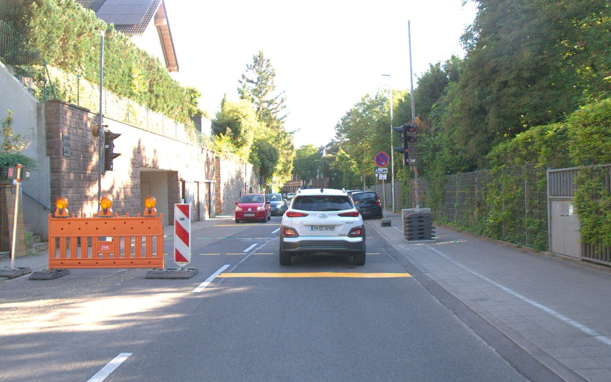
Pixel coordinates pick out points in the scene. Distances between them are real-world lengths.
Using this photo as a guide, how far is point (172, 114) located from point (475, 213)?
682 inches

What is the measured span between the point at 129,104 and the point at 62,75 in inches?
200

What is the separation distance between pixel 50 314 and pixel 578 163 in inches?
351

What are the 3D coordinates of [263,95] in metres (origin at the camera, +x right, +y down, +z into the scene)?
(-6.11, -13.33, 77.32)

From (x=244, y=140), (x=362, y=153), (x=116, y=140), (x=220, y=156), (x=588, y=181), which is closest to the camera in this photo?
(x=588, y=181)

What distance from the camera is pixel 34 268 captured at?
1092cm

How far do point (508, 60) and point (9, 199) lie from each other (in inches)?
529

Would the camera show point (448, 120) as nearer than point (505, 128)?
No

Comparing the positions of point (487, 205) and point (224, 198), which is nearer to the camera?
point (487, 205)

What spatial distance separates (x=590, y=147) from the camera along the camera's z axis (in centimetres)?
915

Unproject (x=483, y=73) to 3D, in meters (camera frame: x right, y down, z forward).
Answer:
(5.48, -3.43, 16.20)

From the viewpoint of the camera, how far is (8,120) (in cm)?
1320

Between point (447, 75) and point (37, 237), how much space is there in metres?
17.6

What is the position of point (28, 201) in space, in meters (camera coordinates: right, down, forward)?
(-7.58, 0.27, 14.52)

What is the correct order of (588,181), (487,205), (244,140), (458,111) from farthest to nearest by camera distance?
(244,140) → (458,111) → (487,205) → (588,181)

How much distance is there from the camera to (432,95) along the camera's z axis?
24648mm

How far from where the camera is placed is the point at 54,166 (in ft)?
47.5

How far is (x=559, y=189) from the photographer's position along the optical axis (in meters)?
10.6

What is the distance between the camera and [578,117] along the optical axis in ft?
31.6

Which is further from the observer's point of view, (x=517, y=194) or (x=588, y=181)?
(x=517, y=194)

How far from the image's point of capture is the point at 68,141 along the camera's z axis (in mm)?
14853

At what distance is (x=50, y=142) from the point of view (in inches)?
569

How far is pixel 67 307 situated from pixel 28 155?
8.89m
